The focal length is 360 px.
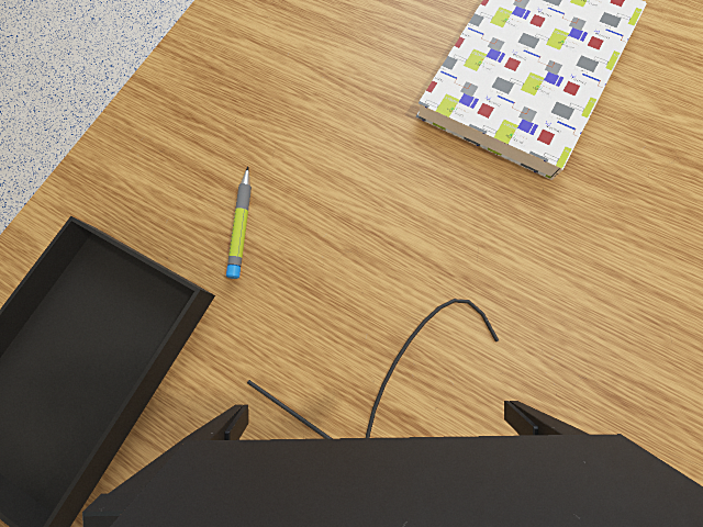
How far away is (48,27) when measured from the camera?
119.4 cm

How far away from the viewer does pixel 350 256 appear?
28.7cm

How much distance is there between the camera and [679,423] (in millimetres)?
245

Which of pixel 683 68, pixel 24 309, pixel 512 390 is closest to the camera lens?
pixel 512 390

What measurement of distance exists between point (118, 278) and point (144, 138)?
129mm

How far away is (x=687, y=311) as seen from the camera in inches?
10.34

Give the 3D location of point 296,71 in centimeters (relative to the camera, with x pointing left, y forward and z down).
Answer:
(5.1, 33.5, -17.8)

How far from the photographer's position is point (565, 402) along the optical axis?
25.2cm

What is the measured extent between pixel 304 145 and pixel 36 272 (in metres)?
0.23

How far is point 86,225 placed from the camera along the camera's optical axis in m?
0.28

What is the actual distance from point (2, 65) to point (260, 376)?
1.56 m

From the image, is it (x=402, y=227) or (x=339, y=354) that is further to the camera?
(x=402, y=227)

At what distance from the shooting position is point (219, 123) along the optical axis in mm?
326

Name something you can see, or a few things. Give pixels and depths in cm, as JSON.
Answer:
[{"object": "tray", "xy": [81, 367], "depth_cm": 27.3}, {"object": "book", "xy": [529, 76], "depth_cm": 29.9}, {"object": "pen", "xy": [238, 227], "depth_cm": 28.8}]

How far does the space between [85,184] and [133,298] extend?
4.67 inches

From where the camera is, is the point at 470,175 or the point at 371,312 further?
the point at 470,175

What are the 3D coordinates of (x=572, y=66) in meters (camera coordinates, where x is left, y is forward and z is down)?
(-0.183, 0.299, -0.163)

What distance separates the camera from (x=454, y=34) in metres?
0.34
